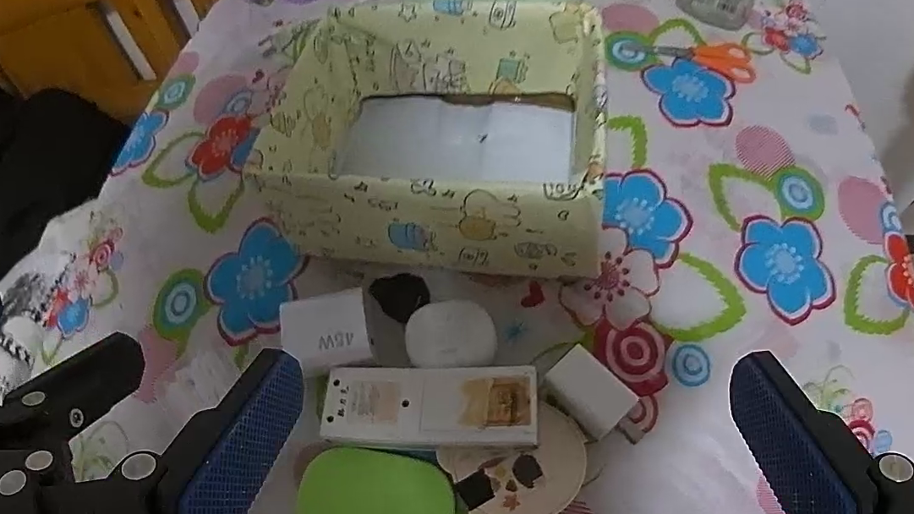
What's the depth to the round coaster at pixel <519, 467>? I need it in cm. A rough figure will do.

26 centimetres.

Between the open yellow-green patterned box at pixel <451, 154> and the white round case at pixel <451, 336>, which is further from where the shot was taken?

The open yellow-green patterned box.

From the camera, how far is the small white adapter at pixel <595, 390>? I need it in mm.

254 millimetres.

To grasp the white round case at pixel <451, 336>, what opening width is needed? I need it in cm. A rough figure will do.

5 centimetres.

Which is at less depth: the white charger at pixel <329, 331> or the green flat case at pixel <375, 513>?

The green flat case.

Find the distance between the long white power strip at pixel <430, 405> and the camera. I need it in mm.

261 millimetres.

